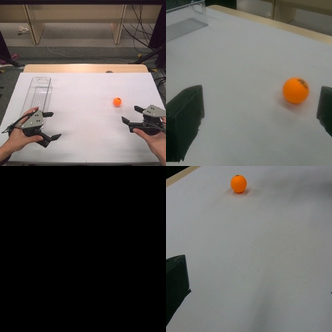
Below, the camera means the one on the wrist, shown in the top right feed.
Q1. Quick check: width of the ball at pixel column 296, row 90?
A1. 3.8 centimeters.

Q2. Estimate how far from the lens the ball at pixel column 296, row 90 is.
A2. 22.2 centimeters.

